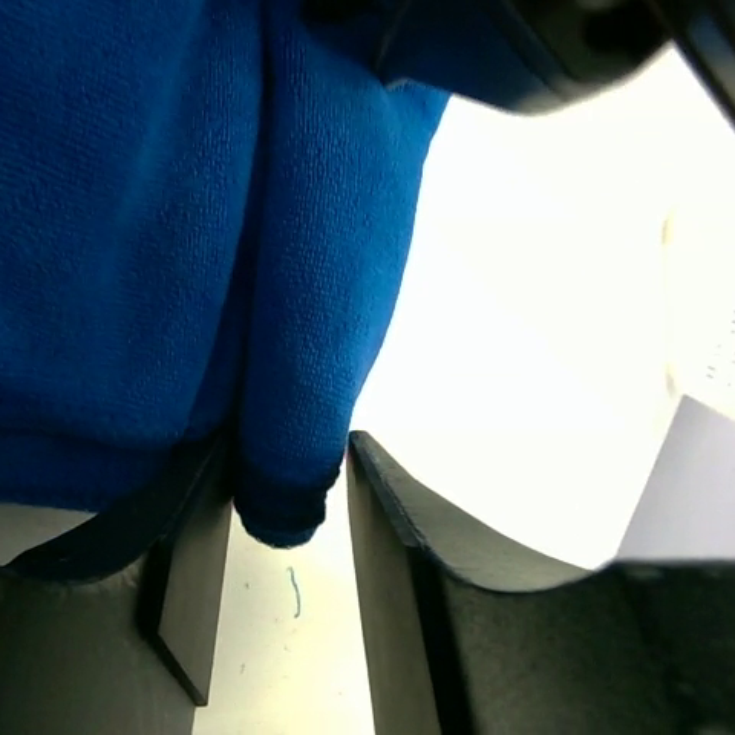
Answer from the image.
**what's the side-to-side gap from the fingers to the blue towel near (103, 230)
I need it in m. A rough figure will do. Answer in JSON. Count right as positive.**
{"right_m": -0.03}

